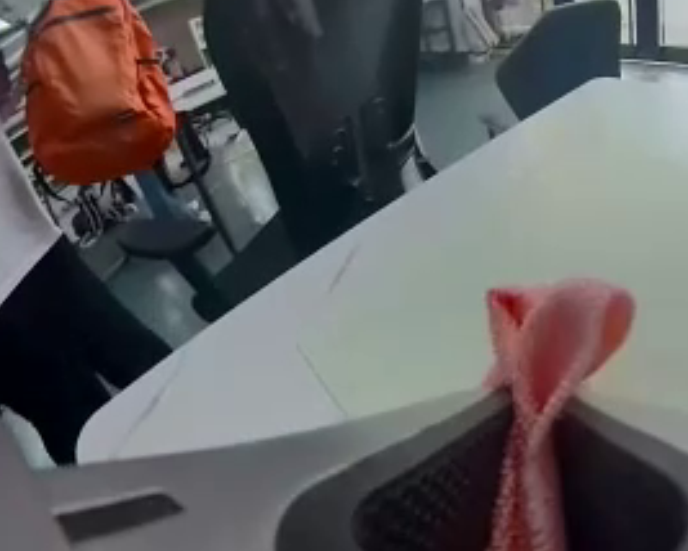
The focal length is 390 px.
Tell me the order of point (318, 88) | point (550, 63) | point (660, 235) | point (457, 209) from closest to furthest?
point (660, 235) < point (457, 209) < point (318, 88) < point (550, 63)

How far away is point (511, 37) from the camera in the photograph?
3055 millimetres

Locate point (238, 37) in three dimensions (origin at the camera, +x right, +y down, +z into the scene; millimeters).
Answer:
(-131, -242, 399)

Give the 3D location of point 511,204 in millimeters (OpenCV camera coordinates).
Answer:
(132, -56, 294)

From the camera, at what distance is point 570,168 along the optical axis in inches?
11.62

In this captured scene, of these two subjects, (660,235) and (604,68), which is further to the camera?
(604,68)

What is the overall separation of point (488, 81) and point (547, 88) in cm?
242.8

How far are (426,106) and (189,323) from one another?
7.379ft

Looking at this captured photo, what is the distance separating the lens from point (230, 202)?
245.8 cm

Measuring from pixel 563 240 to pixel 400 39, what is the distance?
62.2 cm

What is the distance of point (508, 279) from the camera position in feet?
0.783

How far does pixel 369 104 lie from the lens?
71.2 centimetres

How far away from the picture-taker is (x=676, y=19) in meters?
1.734

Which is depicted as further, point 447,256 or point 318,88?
point 318,88

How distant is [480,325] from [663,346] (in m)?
0.105

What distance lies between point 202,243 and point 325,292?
0.440m

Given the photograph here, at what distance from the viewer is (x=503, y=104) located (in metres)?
2.437

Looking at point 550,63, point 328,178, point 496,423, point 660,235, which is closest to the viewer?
point 496,423

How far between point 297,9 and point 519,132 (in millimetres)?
314

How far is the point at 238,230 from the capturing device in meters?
2.216

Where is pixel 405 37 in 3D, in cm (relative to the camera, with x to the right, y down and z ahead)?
(8.8, -46.4, 68.8)

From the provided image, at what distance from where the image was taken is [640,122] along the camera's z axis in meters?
0.301
